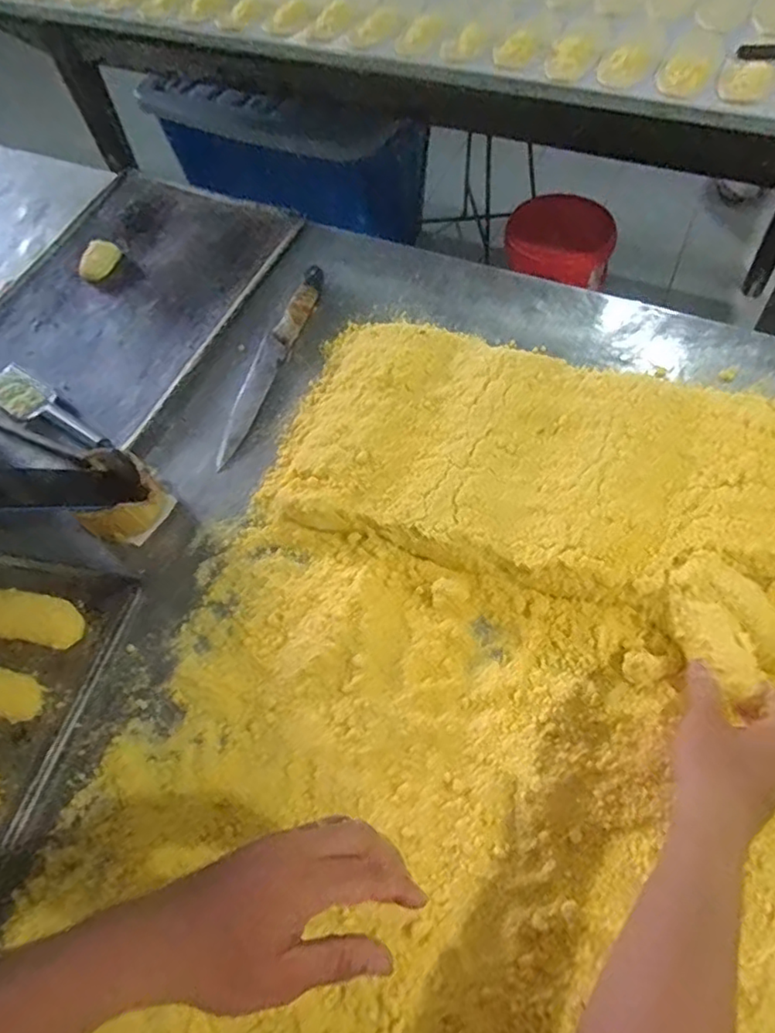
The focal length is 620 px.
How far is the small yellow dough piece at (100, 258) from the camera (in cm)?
86.0
